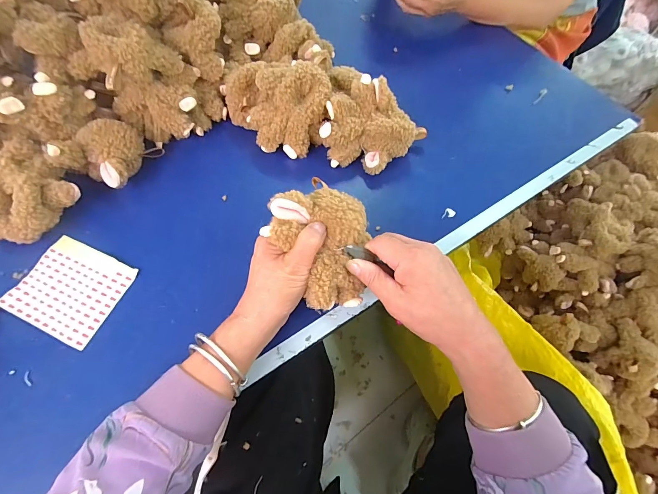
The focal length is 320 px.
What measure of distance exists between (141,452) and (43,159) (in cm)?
36.2

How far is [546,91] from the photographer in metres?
0.521

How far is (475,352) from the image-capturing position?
266mm

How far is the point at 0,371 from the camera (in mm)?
333

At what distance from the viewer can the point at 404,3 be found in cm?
53.9

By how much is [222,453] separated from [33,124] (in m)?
0.460

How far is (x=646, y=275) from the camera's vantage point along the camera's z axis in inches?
22.96

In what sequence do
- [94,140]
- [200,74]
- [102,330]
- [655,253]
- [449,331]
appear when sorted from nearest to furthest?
[449,331]
[102,330]
[94,140]
[200,74]
[655,253]

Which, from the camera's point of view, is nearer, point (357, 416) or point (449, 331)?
point (449, 331)

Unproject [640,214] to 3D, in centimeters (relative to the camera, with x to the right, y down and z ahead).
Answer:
(64.1, -6.6, 65.4)

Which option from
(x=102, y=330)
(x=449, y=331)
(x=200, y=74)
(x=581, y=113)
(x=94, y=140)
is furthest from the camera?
(x=581, y=113)

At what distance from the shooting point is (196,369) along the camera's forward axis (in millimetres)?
284

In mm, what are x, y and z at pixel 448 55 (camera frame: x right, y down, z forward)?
(213, -339, 565)

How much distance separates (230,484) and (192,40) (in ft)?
1.800

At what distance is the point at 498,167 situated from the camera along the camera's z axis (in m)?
0.455

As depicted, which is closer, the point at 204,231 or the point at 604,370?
the point at 204,231

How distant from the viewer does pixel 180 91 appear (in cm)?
42.7

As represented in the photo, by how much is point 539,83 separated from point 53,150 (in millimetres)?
710

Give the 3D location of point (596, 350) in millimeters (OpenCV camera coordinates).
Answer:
(515, 198, 612)

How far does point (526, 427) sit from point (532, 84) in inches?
20.79

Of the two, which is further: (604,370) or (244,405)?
(604,370)

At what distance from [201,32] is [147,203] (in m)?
0.233

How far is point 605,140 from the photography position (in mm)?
475
